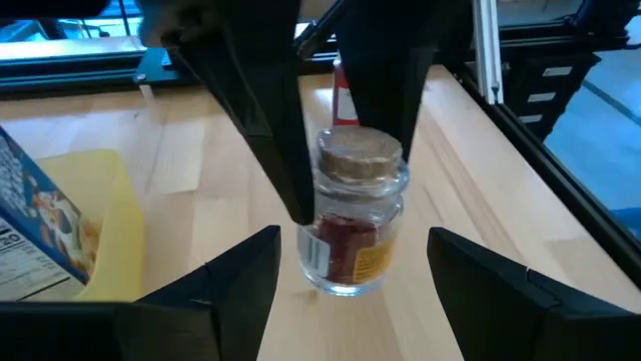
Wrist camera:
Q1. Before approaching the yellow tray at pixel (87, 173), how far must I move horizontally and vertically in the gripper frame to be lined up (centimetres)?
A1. 18.9 centimetres to the left, then 2.1 centimetres down.

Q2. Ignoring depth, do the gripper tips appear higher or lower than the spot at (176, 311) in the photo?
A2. Higher.

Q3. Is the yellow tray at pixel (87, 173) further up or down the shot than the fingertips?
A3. Up.

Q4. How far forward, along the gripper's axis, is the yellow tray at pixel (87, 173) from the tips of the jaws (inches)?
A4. 5.3 inches.

